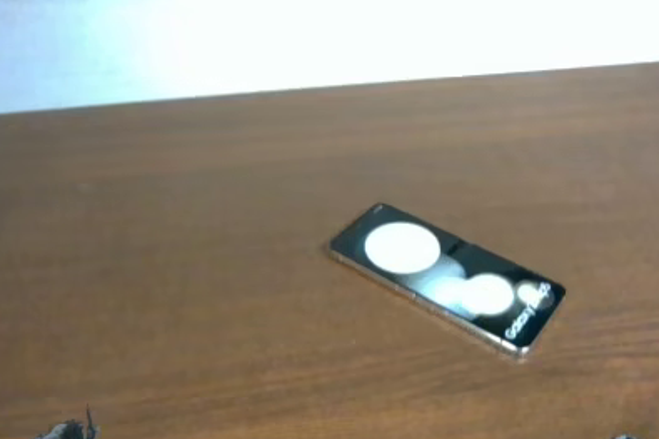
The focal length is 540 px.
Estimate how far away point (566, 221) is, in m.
0.441
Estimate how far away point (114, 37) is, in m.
0.552
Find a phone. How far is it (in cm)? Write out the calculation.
Pixel: (464, 281)
Edges: (349, 226), (545, 324)
Size in pixels = sqrt((545 - 349)^2 + (324 - 226)^2) = 219 px
Actual size: about 16.4 cm
Distance from the camera = focal length * actual size / size in pixels = 540 * 16.4 / 219 = 40.4 cm
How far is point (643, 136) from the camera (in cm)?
53.2
